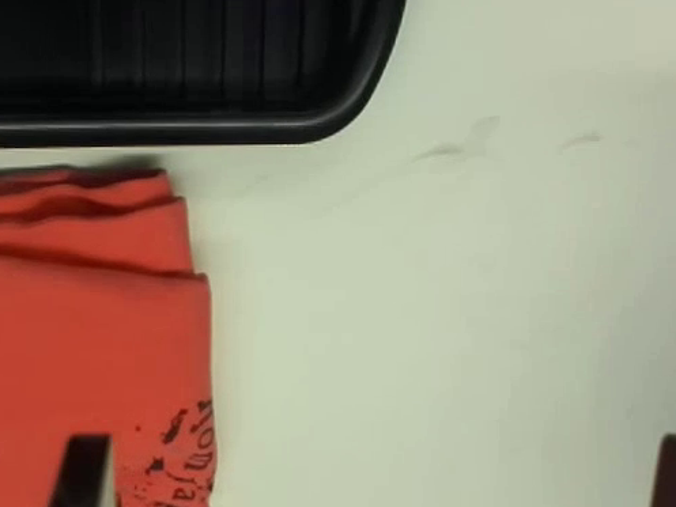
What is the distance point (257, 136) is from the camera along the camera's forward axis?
0.433 metres

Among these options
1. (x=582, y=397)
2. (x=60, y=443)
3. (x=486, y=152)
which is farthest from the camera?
(x=582, y=397)

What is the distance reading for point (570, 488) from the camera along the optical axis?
55.2cm

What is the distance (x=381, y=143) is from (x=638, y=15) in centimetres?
12.8

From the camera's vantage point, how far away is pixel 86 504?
12.6 cm

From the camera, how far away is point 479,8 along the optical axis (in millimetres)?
469

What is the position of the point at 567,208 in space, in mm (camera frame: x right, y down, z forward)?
(108, -20, 507)

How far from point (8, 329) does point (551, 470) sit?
0.296m

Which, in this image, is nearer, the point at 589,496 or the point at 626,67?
the point at 626,67

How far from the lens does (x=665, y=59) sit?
19.65 inches

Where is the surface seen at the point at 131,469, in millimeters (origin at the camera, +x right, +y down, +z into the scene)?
(-99, 104, 465)

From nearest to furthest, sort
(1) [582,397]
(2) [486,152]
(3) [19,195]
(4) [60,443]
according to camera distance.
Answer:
(3) [19,195] → (4) [60,443] → (2) [486,152] → (1) [582,397]

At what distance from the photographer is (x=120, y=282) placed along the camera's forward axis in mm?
432

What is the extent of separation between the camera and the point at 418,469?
1.722 feet

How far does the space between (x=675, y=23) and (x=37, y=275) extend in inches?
12.24

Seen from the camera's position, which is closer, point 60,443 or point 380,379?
point 60,443

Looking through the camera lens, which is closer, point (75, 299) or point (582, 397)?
point (75, 299)

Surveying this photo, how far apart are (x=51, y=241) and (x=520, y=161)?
8.77 inches

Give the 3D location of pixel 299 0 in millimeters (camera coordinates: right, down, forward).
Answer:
(-18, -107, 438)

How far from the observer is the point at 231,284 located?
1.549 ft

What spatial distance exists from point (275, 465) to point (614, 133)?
227mm

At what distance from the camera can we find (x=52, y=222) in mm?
420

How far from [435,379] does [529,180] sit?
0.352 ft
